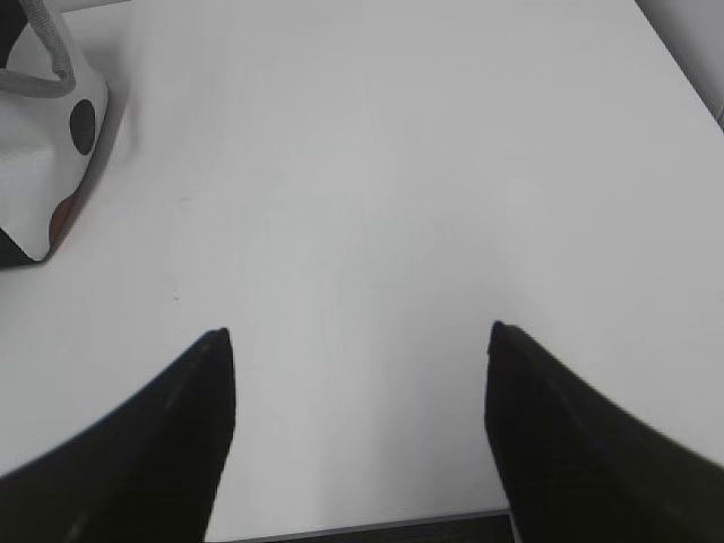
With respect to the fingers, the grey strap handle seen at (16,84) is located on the left.
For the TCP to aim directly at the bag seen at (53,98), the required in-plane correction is twenty-three centimetres left and zero centimetres up.
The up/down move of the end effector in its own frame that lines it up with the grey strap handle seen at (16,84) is two centimetres up.
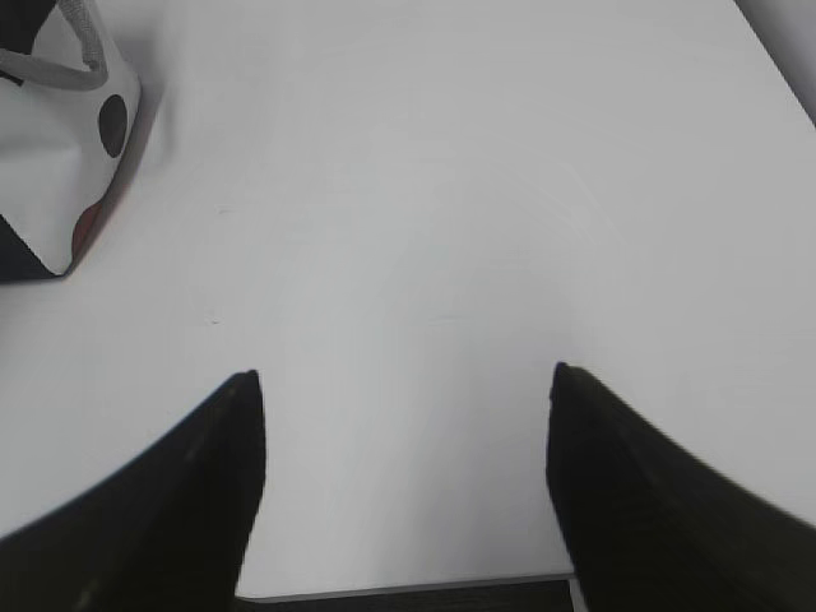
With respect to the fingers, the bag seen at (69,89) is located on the left.
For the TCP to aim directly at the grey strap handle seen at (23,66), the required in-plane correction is twenty-two centimetres left and four centimetres up.
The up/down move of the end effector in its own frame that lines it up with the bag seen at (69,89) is two centimetres up.
